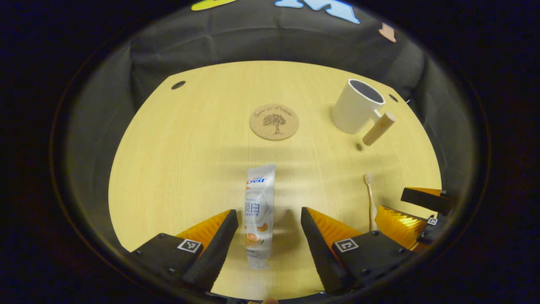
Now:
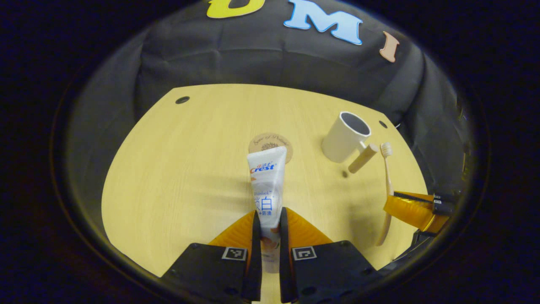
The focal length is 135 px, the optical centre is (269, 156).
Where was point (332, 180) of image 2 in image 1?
[345, 155]
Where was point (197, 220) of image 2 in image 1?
[197, 205]
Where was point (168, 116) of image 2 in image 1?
[165, 103]
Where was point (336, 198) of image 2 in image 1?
[350, 173]
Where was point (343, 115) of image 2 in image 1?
[352, 82]
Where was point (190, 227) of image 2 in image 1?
[191, 214]
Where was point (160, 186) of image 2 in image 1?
[159, 173]
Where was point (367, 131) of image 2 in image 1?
[380, 100]
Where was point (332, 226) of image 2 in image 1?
[347, 205]
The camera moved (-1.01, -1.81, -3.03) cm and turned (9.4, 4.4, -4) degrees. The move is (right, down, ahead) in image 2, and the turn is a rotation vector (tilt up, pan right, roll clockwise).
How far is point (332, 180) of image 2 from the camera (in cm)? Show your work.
In image 1: (345, 155)
Lens distortion: too large to triangulate
Estimated depth ≈ 27.5 cm
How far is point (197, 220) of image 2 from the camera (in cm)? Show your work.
In image 1: (197, 205)
Lens distortion: too large to triangulate
Estimated depth ≈ 18.7 cm
